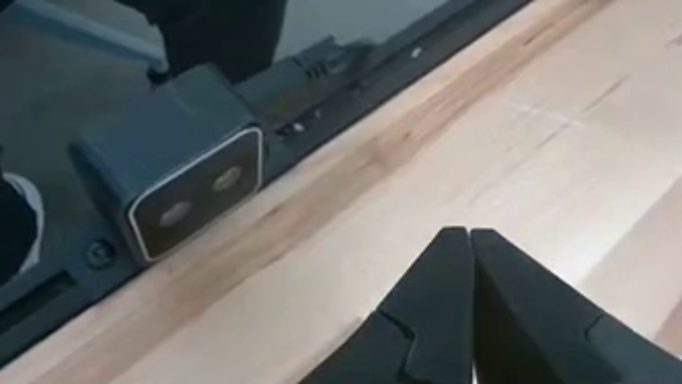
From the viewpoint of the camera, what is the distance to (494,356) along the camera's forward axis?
0.278 ft

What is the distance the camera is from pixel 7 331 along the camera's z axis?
0.210 m

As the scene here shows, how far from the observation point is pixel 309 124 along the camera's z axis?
249mm

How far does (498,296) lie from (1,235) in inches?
26.87

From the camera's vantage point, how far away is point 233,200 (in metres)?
0.215

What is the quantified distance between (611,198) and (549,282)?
7.59 inches

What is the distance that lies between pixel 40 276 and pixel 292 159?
88 millimetres

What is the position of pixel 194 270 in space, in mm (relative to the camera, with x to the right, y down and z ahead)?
(-47, 25, 223)

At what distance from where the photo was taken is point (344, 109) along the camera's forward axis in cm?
25.4

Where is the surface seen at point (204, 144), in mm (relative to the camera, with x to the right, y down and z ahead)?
(-36, -13, 181)

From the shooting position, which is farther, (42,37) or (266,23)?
(42,37)

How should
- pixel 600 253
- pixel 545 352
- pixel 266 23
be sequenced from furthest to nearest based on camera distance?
pixel 266 23 > pixel 600 253 > pixel 545 352

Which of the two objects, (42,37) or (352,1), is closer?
(42,37)

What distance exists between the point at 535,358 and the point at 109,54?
1163mm

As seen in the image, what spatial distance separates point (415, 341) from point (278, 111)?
16.6cm

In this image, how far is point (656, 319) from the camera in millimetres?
240

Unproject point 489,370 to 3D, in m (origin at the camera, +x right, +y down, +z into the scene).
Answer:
(0.019, 0.023, 0.086)

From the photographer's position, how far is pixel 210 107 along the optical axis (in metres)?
0.186

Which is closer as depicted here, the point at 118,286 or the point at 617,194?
the point at 118,286

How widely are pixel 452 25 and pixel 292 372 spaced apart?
155 mm

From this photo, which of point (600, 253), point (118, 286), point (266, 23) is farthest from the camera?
point (266, 23)

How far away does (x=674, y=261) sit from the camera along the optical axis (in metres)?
0.250

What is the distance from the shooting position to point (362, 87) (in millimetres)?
259
